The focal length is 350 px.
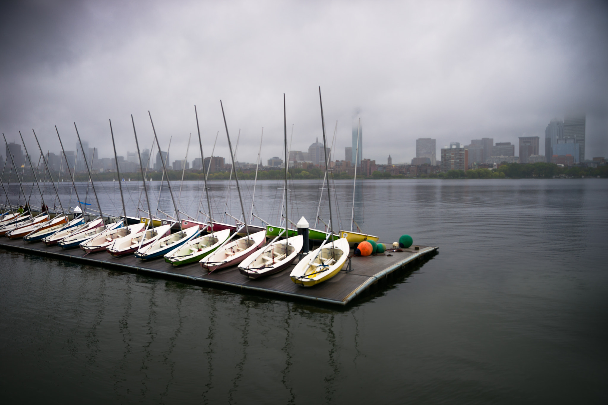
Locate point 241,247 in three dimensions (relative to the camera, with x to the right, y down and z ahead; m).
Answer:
(-4.16, 2.99, 22.94)

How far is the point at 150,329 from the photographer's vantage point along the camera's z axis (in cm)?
1438

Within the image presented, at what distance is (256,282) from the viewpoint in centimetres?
1820

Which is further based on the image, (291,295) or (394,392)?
(291,295)

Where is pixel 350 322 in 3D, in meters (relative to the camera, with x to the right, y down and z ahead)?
(2.00, 5.16, 14.89)

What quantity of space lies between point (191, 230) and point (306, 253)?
9.34 meters

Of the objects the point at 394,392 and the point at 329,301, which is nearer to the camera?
the point at 394,392

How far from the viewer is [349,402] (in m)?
9.87

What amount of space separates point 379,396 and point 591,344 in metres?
9.42

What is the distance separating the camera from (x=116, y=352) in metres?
12.6

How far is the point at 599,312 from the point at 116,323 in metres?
22.1

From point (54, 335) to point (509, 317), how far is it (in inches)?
764

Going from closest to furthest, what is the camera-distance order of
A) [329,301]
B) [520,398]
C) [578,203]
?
[520,398]
[329,301]
[578,203]

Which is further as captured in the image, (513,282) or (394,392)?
(513,282)

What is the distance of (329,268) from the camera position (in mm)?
17641

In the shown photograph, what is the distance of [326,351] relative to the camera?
12664 millimetres

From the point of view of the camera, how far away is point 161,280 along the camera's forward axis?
2058 cm

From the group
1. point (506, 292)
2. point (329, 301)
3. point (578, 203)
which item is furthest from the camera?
point (578, 203)

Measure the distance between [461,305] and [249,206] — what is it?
2249 inches

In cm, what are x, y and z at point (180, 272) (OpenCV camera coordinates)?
(-730, 413, 2048)

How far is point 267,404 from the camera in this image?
9.78m

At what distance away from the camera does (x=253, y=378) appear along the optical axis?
11008mm

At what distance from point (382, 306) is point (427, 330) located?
2.90 metres
